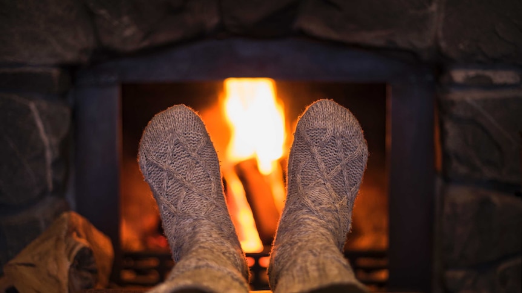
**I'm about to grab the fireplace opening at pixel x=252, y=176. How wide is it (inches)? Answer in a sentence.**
The physical width of the fireplace opening at pixel x=252, y=176 comes out to 26.6in.

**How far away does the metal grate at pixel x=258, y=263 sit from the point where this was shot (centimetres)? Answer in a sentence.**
Along the camera's viewing axis, the metal grate at pixel x=258, y=263 is 188.1cm out.

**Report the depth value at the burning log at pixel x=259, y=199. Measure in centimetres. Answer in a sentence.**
The z-distance from the camera to the burning log at pixel x=259, y=199 is 196.6cm.

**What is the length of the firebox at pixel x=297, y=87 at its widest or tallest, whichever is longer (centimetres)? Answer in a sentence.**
The estimated length of the firebox at pixel x=297, y=87 is 88.2cm.

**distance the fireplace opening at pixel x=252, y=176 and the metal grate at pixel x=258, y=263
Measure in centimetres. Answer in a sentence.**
In the real scene, the fireplace opening at pixel x=252, y=176 and the metal grate at pixel x=258, y=263 are separated by 23.1cm, point to point.

